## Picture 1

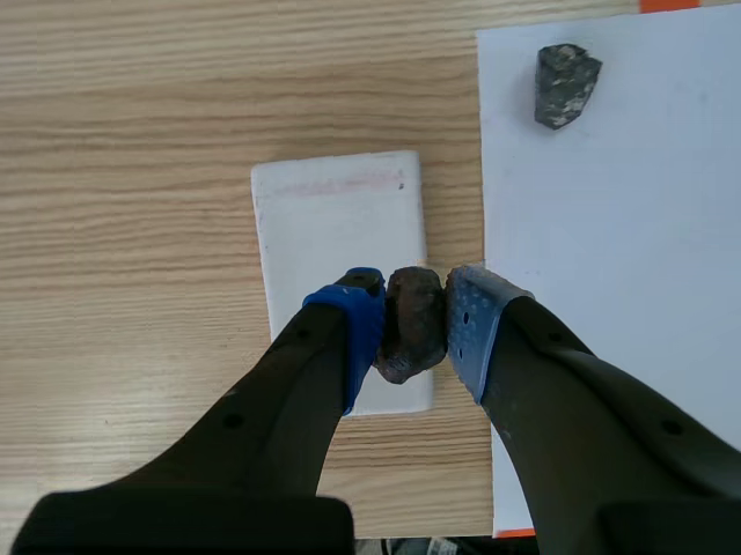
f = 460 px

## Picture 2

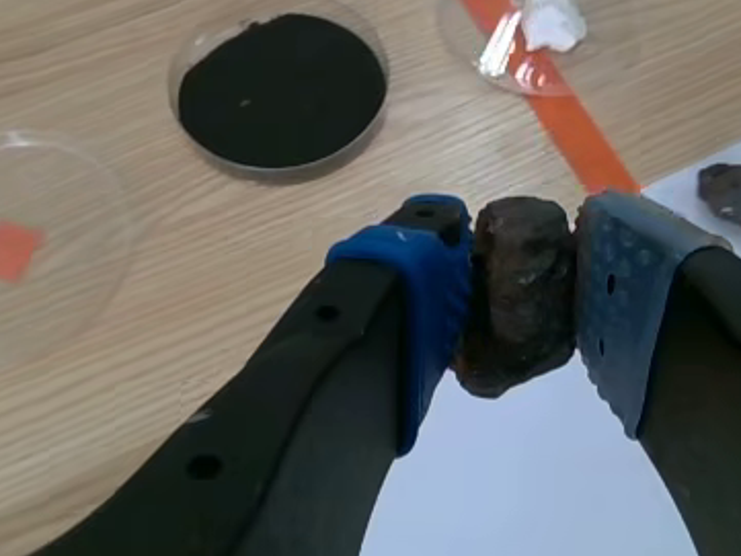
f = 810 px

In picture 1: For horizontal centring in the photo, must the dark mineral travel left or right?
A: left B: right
A
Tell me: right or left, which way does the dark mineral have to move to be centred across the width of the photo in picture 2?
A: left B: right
A
